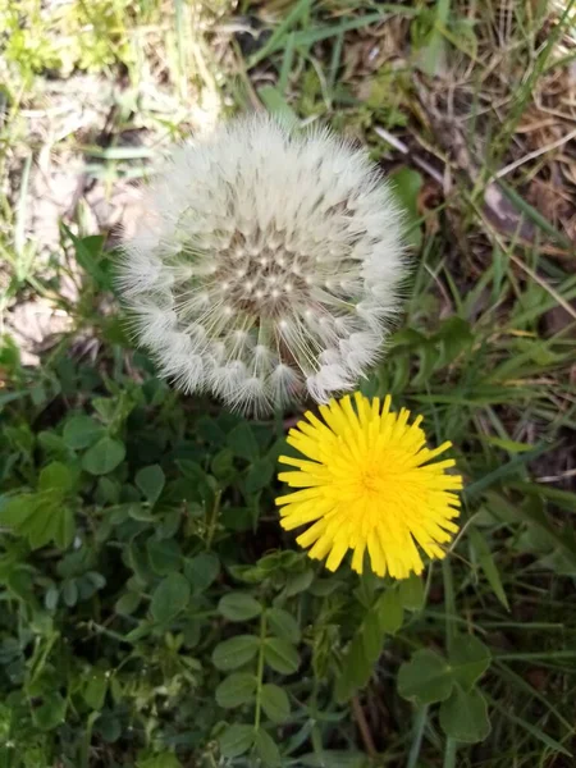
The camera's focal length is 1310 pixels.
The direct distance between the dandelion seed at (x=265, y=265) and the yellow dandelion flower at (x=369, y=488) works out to 4.9 centimeters.
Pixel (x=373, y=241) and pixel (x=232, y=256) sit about 2.8 centimeters from each other.
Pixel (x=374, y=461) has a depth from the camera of 24.0 centimeters.
